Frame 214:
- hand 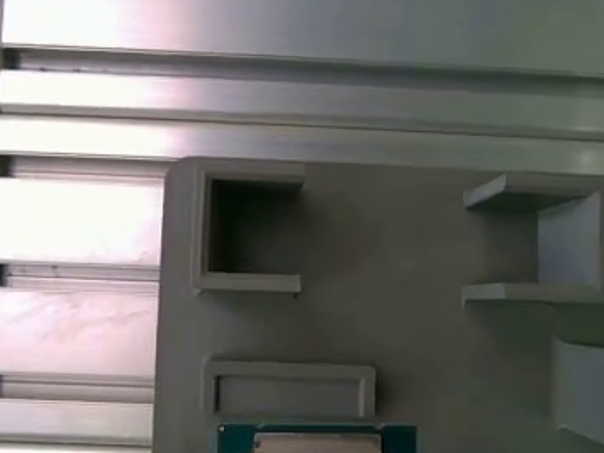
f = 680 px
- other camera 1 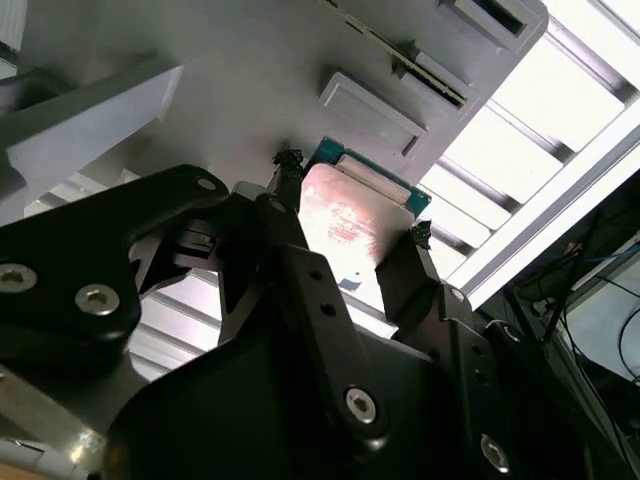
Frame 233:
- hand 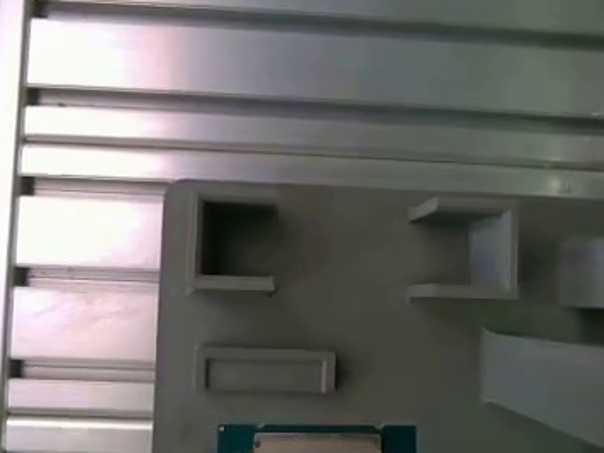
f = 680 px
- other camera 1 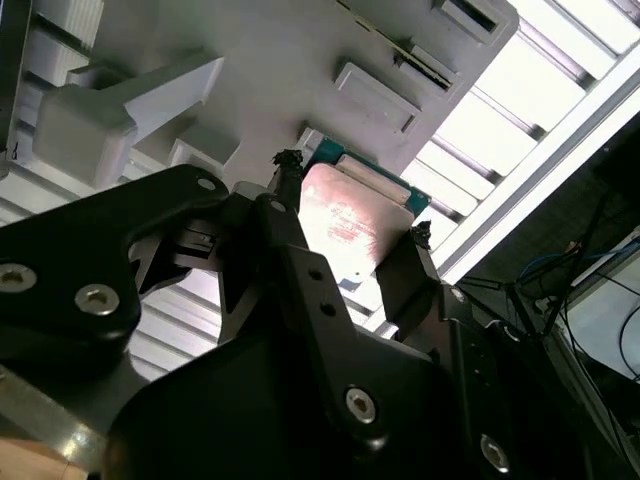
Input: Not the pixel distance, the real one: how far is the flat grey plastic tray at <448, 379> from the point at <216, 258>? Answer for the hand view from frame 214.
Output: approximately 9.3 cm
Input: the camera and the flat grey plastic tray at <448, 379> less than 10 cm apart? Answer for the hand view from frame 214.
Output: no
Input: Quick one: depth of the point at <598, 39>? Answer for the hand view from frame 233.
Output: approximately 32.5 cm
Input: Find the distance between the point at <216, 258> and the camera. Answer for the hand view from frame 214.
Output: approximately 22.0 cm
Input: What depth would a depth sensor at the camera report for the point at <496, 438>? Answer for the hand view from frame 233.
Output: approximately 29.4 cm
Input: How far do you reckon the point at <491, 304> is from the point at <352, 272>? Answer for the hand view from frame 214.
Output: approximately 5.1 cm
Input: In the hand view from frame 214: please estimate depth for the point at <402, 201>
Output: approximately 24.5 cm
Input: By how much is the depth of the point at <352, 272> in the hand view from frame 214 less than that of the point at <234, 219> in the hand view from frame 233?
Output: 5.2 cm
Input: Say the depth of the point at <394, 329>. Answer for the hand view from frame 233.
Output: approximately 29.4 cm
